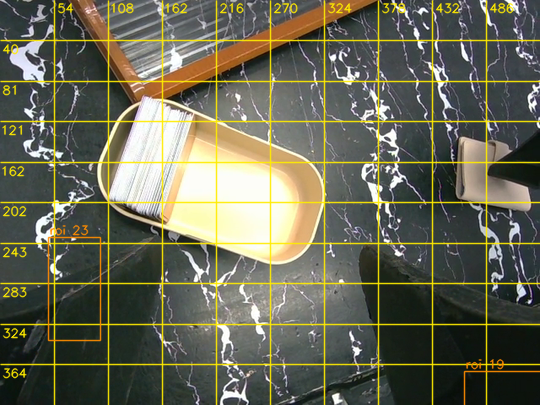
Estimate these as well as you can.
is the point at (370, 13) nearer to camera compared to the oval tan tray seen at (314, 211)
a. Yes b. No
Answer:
b
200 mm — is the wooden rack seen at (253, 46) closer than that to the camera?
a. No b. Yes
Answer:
a
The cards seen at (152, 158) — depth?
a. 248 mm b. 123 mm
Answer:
a
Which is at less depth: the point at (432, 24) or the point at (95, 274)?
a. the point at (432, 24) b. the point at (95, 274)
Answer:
b
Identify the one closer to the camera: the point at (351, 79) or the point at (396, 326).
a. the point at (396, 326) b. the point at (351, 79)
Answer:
a
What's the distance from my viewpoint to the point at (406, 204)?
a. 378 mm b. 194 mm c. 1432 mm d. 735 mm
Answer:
a
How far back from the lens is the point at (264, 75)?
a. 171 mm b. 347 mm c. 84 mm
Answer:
b
